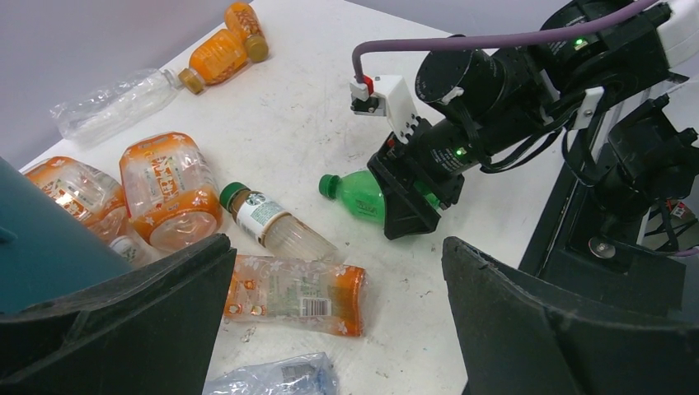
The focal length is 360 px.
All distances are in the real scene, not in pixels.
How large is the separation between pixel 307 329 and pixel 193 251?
0.311m

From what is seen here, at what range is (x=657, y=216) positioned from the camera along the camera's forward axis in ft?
1.497

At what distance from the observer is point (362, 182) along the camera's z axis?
0.450 m

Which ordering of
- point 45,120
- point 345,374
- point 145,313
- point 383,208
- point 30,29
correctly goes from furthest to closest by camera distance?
point 45,120, point 30,29, point 383,208, point 345,374, point 145,313

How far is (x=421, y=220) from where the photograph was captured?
0.388 meters

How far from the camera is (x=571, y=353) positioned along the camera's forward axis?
2.42 inches

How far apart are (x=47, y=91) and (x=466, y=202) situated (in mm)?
651

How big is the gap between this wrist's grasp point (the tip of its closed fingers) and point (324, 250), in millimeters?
259

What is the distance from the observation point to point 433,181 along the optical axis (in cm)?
36.1

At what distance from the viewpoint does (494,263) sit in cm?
10.7

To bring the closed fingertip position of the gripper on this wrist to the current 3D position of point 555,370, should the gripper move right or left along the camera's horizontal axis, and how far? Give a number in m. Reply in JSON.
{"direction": "right", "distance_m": 0.044}

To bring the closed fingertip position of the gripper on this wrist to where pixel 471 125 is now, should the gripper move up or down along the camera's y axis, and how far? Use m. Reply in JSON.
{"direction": "up", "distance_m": 0.080}

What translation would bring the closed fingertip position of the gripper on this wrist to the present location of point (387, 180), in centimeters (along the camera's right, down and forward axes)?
(4.5, -3.8, 20.7)

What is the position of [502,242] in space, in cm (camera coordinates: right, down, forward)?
(19.5, 5.1, 44.8)

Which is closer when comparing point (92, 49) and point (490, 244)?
point (490, 244)

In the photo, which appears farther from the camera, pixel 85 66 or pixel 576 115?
pixel 85 66

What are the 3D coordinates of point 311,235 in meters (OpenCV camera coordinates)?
(-0.042, 0.039, 0.416)

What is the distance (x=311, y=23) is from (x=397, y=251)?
0.525 meters

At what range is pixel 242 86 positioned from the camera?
0.630m

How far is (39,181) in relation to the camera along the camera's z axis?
0.455 meters

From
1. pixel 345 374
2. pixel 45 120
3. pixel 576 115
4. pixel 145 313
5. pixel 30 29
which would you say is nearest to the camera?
pixel 145 313

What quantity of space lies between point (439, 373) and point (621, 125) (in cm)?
33.4

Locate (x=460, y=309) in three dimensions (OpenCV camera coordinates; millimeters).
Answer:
(39, 37, 123)

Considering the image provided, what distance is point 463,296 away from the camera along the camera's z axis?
121 mm

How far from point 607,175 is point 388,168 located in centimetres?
28.5

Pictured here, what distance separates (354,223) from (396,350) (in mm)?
165

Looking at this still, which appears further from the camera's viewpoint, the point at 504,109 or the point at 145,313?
the point at 504,109
